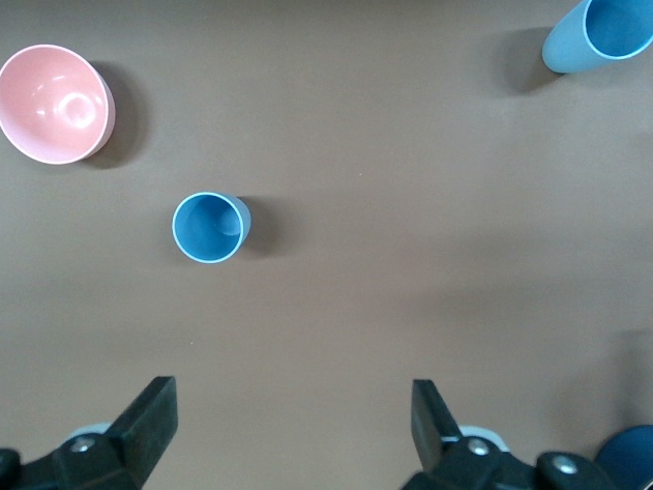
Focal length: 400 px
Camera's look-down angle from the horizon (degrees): 80
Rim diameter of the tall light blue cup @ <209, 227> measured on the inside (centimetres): 7.2
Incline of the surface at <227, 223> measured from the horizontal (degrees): 8
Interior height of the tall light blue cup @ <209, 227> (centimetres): 10.4
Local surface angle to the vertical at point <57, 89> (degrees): 71
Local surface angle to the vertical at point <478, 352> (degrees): 90
